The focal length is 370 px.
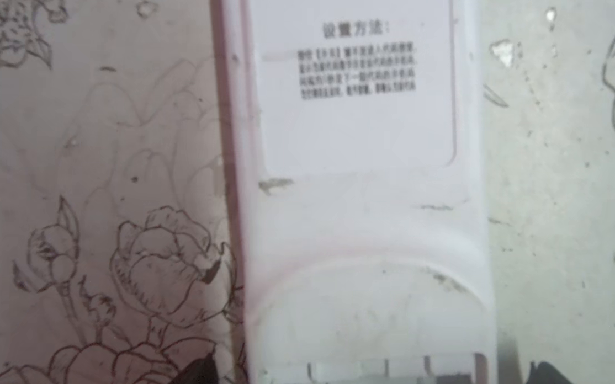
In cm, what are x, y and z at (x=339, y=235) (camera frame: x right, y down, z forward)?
(0.8, 0.9, 8.3)

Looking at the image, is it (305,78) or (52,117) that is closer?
(305,78)

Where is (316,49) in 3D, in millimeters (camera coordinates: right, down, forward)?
(2, -28, 79)

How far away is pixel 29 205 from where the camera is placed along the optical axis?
0.109 m

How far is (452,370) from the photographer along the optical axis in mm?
84

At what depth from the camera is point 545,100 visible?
0.085 metres

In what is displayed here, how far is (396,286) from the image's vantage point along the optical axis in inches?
3.23

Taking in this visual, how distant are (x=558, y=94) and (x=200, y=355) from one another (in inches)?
4.46

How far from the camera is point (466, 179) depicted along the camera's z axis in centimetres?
7.8

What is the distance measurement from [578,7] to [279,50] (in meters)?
0.074

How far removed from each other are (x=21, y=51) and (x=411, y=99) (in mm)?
97

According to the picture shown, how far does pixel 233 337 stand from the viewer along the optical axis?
4.16 inches

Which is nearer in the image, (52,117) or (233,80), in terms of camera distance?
(233,80)

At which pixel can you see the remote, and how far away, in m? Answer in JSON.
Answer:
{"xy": [353, 222], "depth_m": 0.083}

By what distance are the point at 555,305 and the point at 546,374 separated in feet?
0.062

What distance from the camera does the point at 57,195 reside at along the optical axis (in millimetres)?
107

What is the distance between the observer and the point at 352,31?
0.077m
